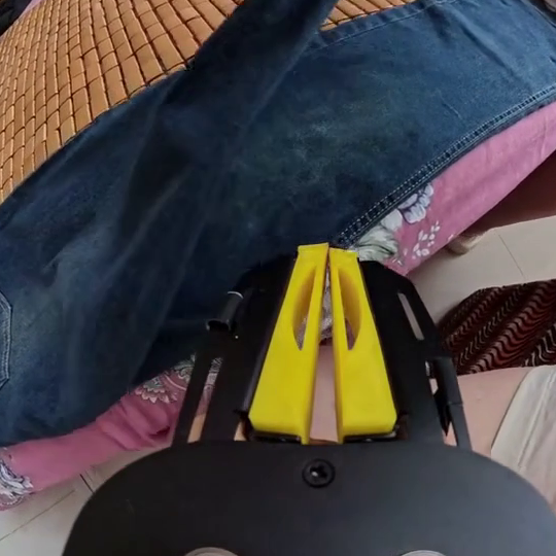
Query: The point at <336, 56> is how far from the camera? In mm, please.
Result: The camera is 214 millimetres from the point at <336, 56>.
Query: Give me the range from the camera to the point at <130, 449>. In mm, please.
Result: Somewhere near 253 millimetres.
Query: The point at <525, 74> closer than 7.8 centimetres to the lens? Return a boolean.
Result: false
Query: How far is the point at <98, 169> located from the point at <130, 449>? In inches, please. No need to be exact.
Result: Roughly 11 inches.
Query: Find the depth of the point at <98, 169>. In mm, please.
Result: Roughly 226 millimetres.
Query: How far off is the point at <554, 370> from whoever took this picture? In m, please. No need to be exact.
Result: 0.16 metres or so.
